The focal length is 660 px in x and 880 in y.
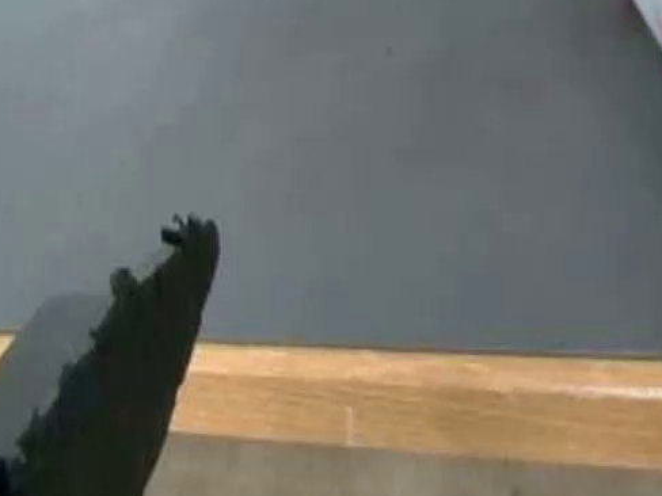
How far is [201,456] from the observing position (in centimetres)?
128.1

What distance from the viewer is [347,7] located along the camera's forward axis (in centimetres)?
42.3

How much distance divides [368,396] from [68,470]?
151mm

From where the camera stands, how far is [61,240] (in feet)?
1.012

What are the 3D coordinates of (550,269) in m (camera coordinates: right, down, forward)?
(0.081, 0.006, 0.238)

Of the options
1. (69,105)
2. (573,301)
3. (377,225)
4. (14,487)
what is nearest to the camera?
(14,487)

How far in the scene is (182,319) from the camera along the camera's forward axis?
120 millimetres

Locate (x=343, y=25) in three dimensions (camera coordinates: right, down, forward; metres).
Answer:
(0.009, -0.102, 0.408)

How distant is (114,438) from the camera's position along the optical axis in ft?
0.329

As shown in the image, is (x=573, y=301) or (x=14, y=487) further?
(x=573, y=301)

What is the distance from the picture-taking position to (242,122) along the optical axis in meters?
0.349

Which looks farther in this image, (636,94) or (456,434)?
(636,94)

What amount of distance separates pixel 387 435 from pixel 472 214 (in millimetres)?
78

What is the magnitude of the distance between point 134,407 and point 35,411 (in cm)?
1.9

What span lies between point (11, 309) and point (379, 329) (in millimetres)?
147

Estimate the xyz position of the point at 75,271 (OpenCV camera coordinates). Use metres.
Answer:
(-0.103, 0.007, 0.293)

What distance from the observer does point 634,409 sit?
0.204m

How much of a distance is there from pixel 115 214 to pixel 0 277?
48 mm

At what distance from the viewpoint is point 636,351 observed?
20.7 cm

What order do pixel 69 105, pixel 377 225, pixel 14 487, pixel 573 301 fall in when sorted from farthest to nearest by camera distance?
pixel 69 105
pixel 377 225
pixel 573 301
pixel 14 487

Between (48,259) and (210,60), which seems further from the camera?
(210,60)

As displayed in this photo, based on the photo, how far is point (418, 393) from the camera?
0.745 ft

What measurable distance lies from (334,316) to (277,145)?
103 millimetres
